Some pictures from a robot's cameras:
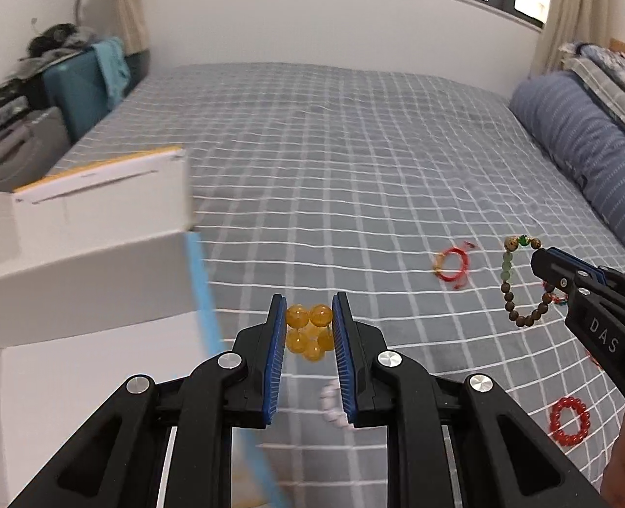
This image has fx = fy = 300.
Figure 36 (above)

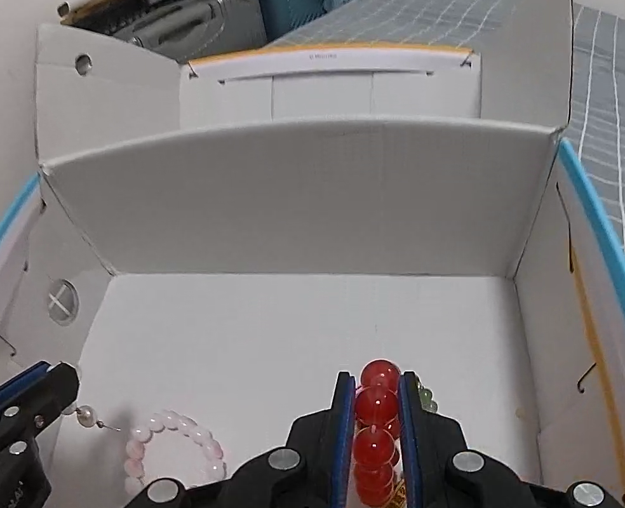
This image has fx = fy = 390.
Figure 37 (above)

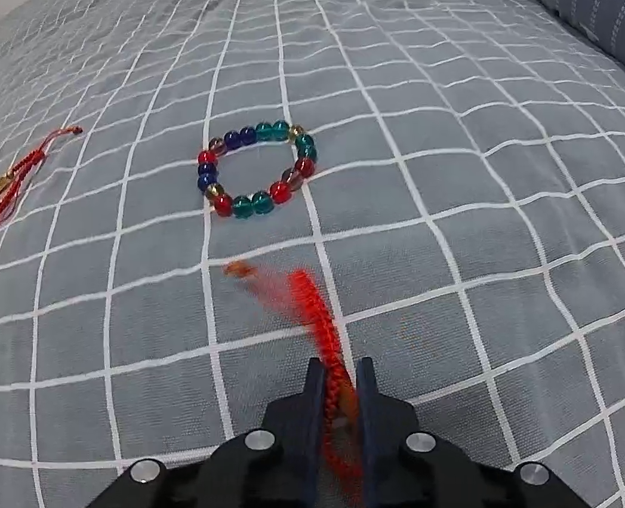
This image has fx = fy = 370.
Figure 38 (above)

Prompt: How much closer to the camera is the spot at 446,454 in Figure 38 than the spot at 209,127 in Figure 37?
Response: 136 mm.

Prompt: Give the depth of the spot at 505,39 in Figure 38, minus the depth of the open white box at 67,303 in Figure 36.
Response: 43 mm.

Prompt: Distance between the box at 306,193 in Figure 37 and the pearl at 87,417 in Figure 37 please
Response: Around 171 mm.

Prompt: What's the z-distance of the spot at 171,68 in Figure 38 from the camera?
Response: Around 277 mm.

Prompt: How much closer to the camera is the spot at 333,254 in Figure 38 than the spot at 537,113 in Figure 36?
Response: 588 mm.

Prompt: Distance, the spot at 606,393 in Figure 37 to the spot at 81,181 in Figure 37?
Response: Around 317 mm.

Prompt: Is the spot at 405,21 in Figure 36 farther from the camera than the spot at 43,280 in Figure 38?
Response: Yep.

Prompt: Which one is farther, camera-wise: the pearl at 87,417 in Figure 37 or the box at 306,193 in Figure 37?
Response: The box.

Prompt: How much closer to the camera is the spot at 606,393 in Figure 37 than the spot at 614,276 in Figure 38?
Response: 23 mm.

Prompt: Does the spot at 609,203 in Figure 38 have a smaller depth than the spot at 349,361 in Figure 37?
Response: Yep.

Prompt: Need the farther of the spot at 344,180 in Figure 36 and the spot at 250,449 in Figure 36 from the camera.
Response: The spot at 344,180 in Figure 36.

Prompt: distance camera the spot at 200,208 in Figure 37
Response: Around 243 mm.

